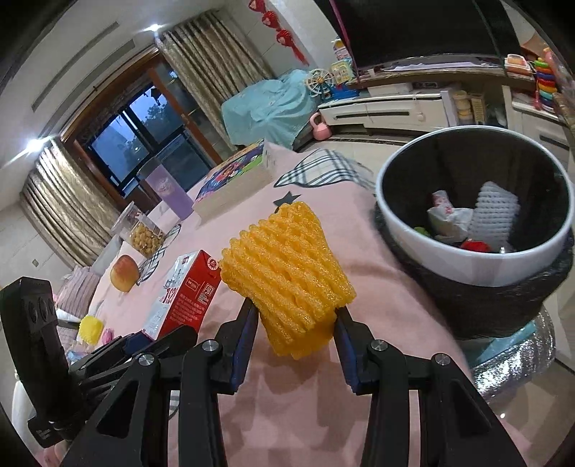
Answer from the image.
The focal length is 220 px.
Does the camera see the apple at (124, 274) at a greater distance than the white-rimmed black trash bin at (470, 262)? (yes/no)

Yes

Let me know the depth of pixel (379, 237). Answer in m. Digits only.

0.18

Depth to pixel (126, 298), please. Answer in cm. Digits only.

43

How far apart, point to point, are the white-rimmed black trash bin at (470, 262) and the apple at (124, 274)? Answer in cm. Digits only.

63

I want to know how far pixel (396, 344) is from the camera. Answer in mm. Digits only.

118

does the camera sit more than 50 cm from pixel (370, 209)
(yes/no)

No

